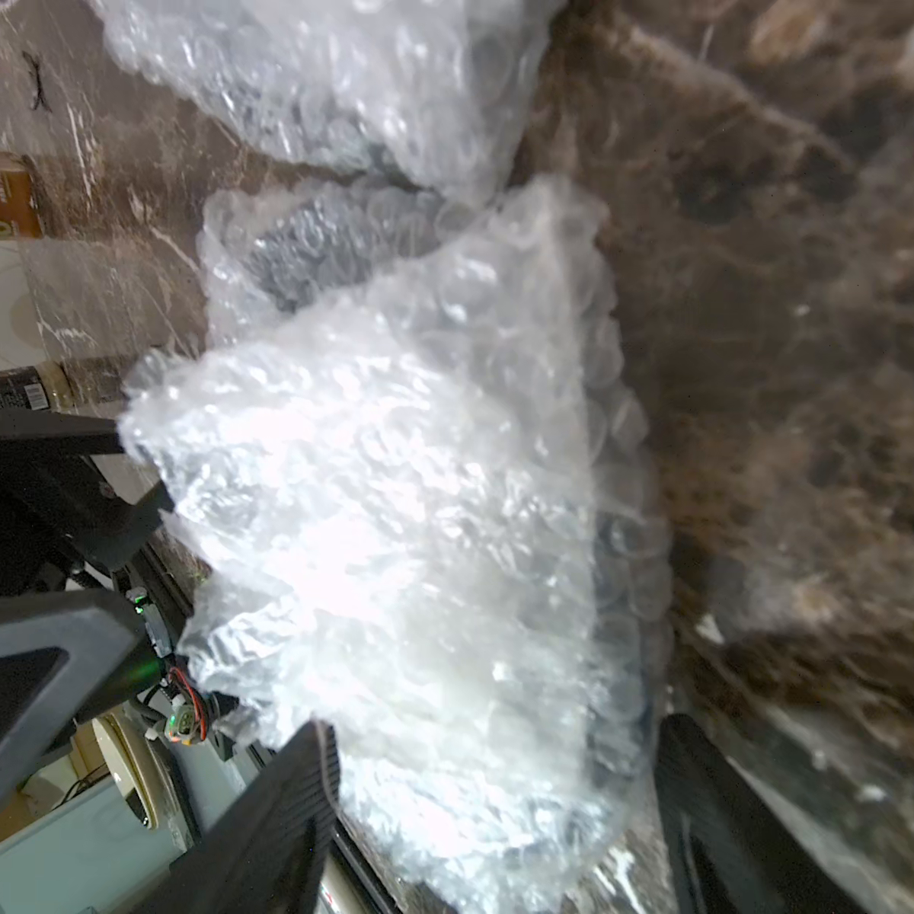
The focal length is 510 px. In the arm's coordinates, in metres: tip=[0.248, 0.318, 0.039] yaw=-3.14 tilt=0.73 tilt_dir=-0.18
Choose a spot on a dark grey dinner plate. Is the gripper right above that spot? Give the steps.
Dark grey dinner plate: pixel (314, 254)
Where the gripper would land: (498, 745)
Gap right in the picture ≈ -0.054 m
Gap up in the picture ≈ 0.080 m
Picture right, in the arm's axes = (cos(yaw), sin(yaw)) = (cos(-3.14), sin(-3.14)) = (-1.000, -0.002)
Picture up, in the arm's axes = (-sin(yaw), cos(yaw)) = (0.002, -1.000)
Move = gap right × picture right + gap up × picture up = -0.054 × (-1.000, -0.002) + 0.080 × (0.002, -1.000) = (0.054, -0.080) m
Goal = tip + move = (0.248, 0.318) + (0.054, -0.080) = (0.302, 0.238) m
Distance to move = √(0.054² + (-0.080)²) = 0.097 m
Lined up (within 0.02 m)? 0.097 ≥ 0.02, so no
